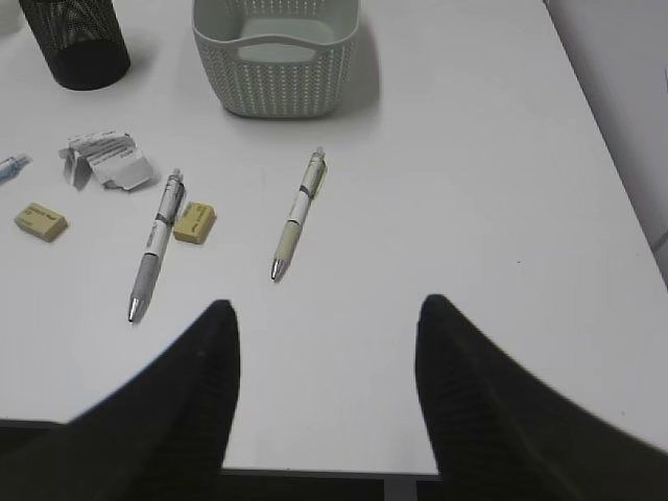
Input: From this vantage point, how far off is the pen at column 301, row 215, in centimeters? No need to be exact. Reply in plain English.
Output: The camera sees the pen at column 301, row 215 at a depth of 42 cm.
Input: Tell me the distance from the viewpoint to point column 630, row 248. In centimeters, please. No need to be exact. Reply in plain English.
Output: Point column 630, row 248 lies at roughly 42 cm from the camera.
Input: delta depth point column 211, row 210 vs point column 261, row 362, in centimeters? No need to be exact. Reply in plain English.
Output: Along the viewing axis, point column 211, row 210 lies beyond point column 261, row 362 by 7 cm.
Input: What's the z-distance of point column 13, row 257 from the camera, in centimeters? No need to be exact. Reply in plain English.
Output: From where the picture was taken, point column 13, row 257 is about 39 cm away.
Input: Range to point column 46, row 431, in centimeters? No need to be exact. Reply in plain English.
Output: In this image, the depth of point column 46, row 431 is roughly 32 cm.
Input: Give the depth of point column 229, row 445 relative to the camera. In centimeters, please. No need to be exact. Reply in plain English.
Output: The camera's distance to point column 229, row 445 comes out to 32 cm.
